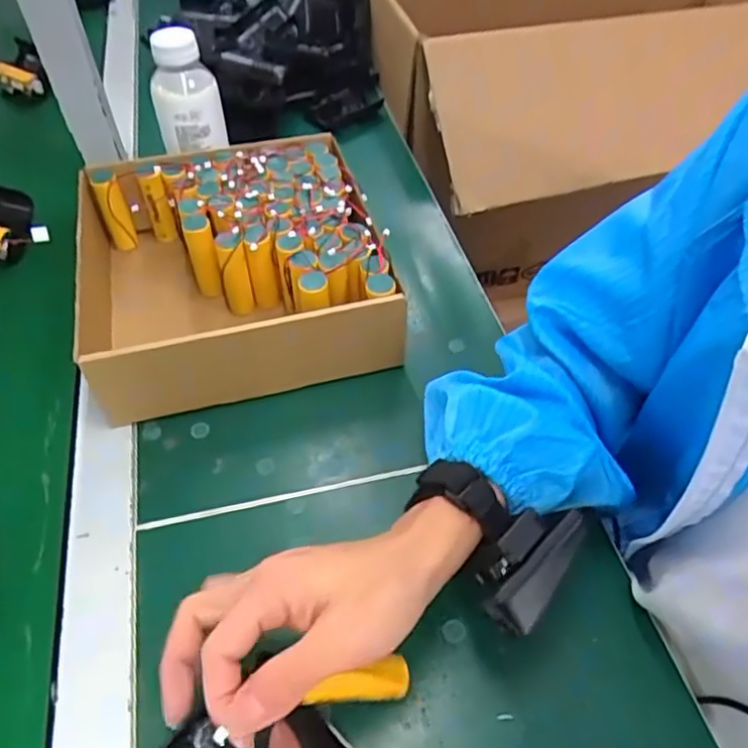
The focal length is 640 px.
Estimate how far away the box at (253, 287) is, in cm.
52.4
